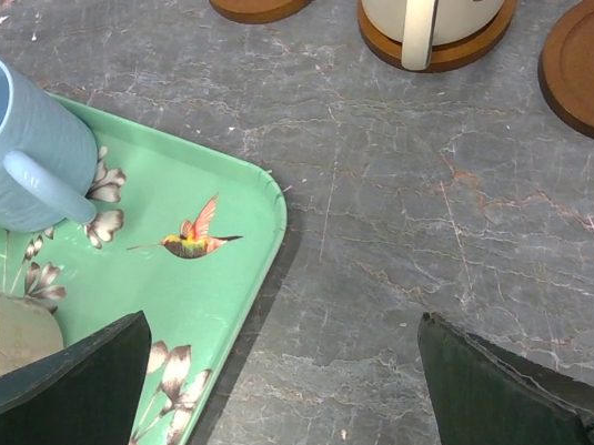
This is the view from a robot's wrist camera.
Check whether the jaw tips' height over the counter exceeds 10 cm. yes
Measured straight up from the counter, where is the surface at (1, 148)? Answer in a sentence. It's 8.5 cm up.
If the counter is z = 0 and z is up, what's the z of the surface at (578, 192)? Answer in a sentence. It's 0.0 cm up.
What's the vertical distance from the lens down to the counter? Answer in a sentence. It's 30.1 cm up.
